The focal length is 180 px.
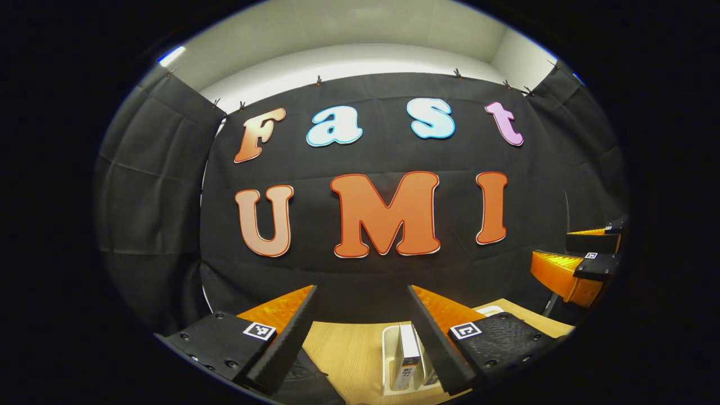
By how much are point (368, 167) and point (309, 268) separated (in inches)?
19.11

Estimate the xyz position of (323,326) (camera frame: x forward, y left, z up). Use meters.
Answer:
(0.643, 0.162, -0.626)

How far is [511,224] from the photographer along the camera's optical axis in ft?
1.667

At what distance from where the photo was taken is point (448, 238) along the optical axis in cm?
60.3

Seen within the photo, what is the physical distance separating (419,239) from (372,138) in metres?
0.460

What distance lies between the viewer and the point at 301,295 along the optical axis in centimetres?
12.6

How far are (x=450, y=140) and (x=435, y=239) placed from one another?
423mm

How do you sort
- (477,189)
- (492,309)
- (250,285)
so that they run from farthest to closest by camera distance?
(250,285) > (477,189) > (492,309)

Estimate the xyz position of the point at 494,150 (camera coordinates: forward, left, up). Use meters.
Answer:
(0.540, -0.543, 0.255)

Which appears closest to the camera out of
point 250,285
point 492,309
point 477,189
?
point 492,309

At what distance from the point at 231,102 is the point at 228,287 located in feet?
4.558

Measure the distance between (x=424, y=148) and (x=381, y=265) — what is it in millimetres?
513

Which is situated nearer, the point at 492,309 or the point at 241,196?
the point at 492,309

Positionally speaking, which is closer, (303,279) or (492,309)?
(492,309)

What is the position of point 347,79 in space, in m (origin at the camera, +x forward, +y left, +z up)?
(0.690, 0.058, 0.727)

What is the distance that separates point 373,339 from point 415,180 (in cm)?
71.8

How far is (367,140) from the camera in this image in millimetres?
642

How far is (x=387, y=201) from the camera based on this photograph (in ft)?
2.001

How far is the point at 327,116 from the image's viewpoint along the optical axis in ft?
2.244

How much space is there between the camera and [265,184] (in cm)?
69.1

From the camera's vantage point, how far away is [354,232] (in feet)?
2.025

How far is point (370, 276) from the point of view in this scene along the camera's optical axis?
0.624 meters

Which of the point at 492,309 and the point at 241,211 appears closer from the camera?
the point at 492,309
